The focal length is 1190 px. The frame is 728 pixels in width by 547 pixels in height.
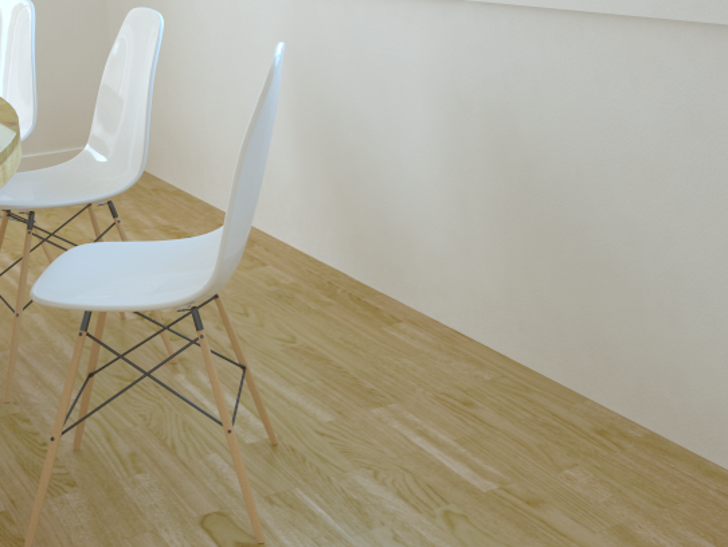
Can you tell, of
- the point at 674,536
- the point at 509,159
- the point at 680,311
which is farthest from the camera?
the point at 509,159

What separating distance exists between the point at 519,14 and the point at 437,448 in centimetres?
101

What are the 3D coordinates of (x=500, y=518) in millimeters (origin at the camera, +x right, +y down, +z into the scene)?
(257, 460, 2318)

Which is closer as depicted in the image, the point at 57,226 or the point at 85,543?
the point at 85,543

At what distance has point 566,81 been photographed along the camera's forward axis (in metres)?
2.66

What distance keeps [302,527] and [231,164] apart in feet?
7.51

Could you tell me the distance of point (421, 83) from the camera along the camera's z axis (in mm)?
3169

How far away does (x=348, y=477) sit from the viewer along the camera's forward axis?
2.49 meters

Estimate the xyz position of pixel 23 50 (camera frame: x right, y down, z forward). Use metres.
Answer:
(-1.06, -0.69, 3.61)

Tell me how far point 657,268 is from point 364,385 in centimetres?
78

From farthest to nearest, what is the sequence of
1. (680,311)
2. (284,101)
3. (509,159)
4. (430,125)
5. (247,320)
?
(284,101) > (247,320) > (430,125) > (509,159) > (680,311)

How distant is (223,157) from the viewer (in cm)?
444

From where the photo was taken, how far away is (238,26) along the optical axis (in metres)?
4.11

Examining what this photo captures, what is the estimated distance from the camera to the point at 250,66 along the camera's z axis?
4.08m

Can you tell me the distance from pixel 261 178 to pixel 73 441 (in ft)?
2.84

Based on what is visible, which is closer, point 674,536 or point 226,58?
point 674,536

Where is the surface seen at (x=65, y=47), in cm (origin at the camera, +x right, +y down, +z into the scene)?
(-135, -102, 525)

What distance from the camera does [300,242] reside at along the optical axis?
400cm

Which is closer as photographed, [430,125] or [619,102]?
[619,102]

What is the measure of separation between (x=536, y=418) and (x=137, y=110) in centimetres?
126

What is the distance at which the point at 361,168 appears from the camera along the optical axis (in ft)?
11.6

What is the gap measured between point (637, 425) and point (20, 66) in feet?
7.05

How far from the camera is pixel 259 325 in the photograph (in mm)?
3338
